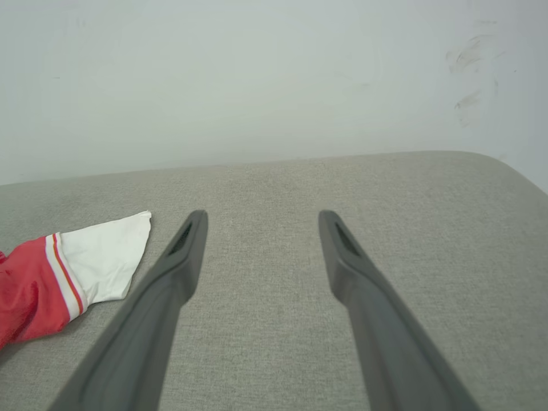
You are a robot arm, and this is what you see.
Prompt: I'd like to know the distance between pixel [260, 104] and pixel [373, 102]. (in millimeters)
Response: 235 mm.

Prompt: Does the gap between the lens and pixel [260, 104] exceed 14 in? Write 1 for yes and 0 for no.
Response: 1

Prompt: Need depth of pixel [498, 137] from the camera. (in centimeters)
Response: 61.7 cm.

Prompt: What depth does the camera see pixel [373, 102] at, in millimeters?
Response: 583 mm.

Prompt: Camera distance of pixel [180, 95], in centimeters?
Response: 58.3 cm.

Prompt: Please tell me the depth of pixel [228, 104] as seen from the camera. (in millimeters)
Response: 592 mm.

